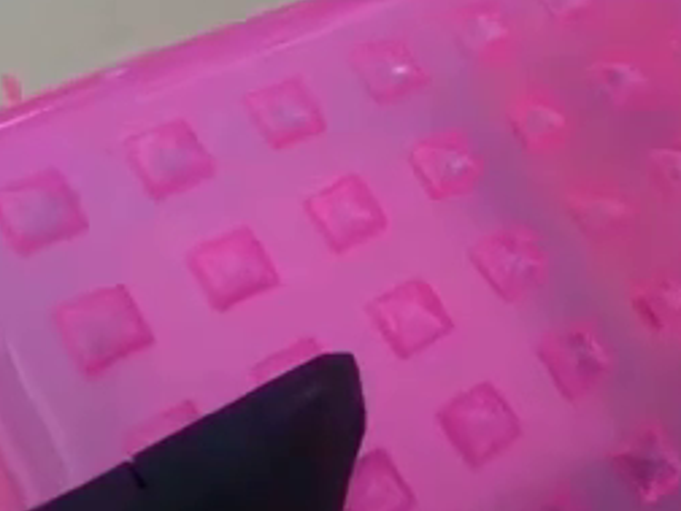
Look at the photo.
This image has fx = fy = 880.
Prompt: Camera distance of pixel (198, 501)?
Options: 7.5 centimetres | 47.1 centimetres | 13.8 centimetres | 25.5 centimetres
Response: 7.5 centimetres

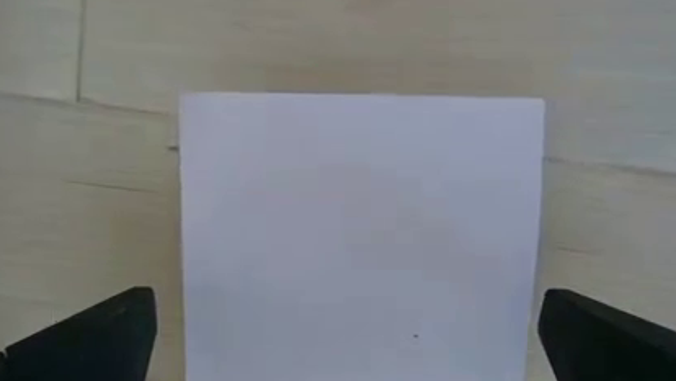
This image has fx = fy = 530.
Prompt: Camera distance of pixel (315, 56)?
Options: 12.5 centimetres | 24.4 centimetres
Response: 12.5 centimetres

